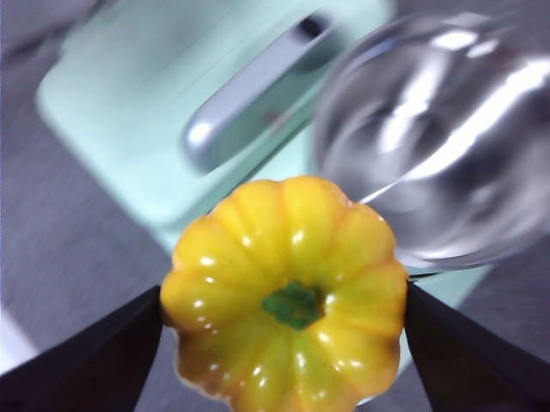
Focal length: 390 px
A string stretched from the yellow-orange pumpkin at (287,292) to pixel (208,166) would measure 18.7 cm.
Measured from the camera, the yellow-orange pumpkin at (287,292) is 9.9 cm away.
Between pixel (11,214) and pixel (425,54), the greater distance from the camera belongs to pixel (11,214).
